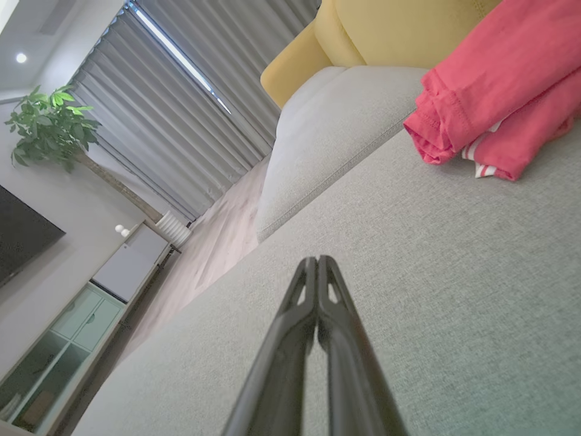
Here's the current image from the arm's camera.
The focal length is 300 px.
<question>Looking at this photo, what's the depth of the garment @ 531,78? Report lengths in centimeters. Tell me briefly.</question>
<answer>That's 19 centimetres.</answer>
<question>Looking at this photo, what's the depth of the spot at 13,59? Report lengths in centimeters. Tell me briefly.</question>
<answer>The depth is 293 centimetres.</answer>
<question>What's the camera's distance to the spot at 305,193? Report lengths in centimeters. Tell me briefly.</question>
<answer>It's roughly 64 centimetres from the lens.</answer>
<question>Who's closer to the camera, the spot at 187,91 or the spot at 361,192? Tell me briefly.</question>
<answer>The spot at 361,192 is closer.</answer>
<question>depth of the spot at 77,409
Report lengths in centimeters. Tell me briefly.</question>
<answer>181 centimetres from the camera.</answer>
